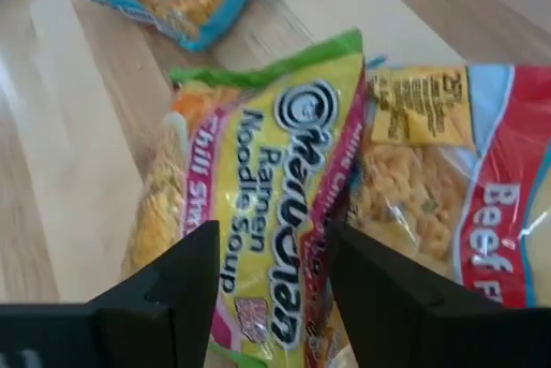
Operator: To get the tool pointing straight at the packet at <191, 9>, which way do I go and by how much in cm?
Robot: You'd go 3.9cm to the left and 7.8cm up.
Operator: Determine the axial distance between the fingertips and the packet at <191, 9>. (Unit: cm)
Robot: Approximately 12.4cm.
